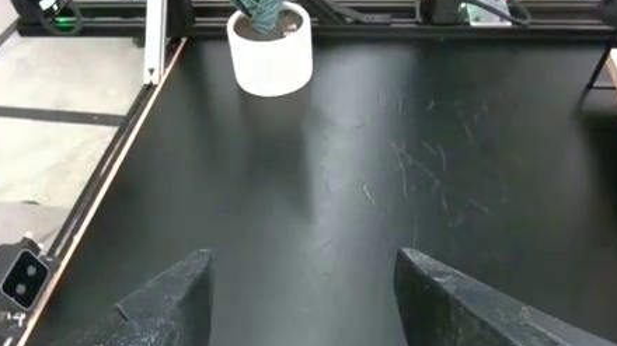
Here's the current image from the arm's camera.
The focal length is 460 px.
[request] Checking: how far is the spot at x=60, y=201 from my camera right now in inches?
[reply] The spot at x=60, y=201 sits about 61.9 inches away.
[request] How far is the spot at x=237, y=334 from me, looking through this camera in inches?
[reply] About 14.3 inches from the camera.
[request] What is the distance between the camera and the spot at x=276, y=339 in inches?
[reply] It's 14.1 inches away.
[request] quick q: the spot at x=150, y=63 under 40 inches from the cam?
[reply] Yep
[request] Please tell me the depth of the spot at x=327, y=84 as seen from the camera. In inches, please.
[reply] 22.8 inches.
